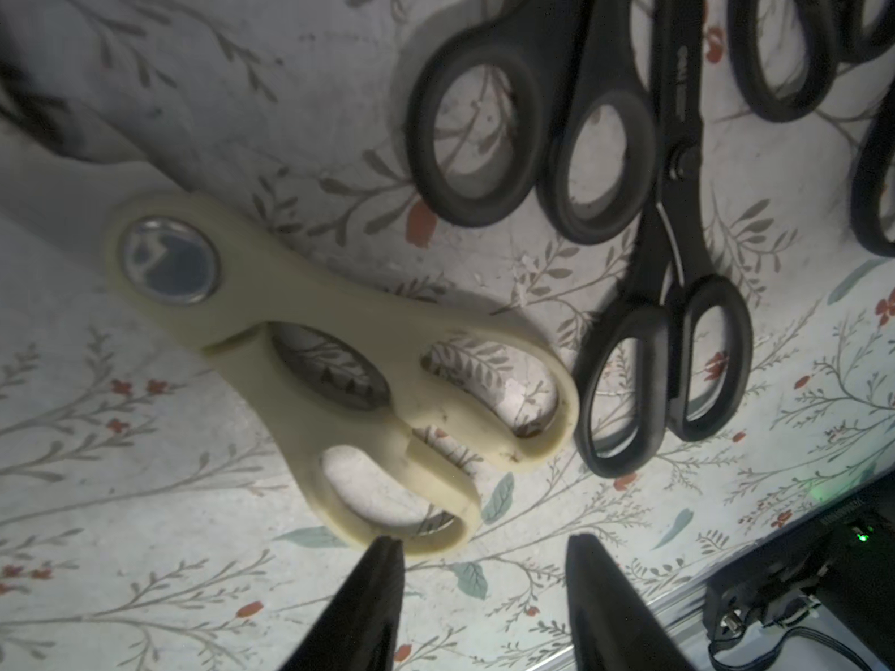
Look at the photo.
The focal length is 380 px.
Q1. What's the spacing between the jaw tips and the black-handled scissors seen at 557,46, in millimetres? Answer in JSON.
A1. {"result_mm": 111}

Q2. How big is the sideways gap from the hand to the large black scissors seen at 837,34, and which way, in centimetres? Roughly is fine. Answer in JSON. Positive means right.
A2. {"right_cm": 10}

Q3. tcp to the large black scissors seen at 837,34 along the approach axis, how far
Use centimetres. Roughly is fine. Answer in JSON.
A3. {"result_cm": 6}

